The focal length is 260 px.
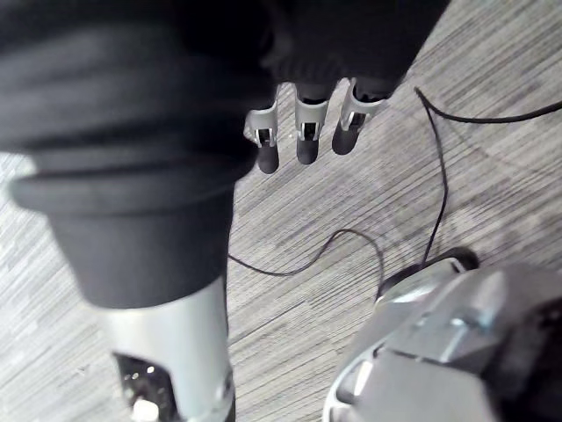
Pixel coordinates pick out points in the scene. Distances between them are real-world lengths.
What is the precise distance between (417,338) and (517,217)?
17.34 inches

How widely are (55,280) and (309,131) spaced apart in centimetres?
107.1

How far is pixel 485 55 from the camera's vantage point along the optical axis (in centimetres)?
48.0

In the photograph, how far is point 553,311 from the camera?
0.136 m

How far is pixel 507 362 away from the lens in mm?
128

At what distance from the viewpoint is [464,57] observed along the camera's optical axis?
49.3cm

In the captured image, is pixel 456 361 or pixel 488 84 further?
pixel 488 84

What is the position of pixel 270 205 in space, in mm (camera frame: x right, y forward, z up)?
(-9, 632, 38)

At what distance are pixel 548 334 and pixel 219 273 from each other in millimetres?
167

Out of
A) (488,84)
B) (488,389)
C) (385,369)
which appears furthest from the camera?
(488,84)

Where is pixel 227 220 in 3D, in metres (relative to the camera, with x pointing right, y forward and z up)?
(-0.013, 0.071, 0.000)

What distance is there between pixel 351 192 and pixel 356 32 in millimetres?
522

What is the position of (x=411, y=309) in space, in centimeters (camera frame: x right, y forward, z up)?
(11.7, 22.7, -7.5)

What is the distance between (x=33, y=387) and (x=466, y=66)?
5.053ft

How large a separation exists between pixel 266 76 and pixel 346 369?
0.818 ft

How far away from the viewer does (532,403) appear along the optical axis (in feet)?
0.380

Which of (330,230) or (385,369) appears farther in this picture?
(330,230)

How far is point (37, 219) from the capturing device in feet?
3.134

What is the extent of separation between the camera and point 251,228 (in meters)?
0.651

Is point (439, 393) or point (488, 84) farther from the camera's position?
point (488, 84)

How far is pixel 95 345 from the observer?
2.656 ft

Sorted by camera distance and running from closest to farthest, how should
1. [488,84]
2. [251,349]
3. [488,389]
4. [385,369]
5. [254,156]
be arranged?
1. [254,156]
2. [488,389]
3. [385,369]
4. [488,84]
5. [251,349]

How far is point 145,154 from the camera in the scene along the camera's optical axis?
1.81 inches
